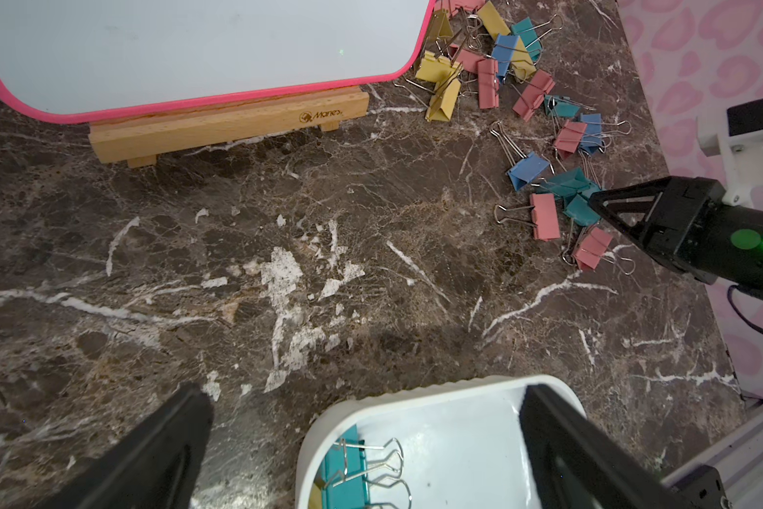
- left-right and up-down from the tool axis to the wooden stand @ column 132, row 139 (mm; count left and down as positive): 143, -34
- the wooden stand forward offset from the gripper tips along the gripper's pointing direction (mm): 137
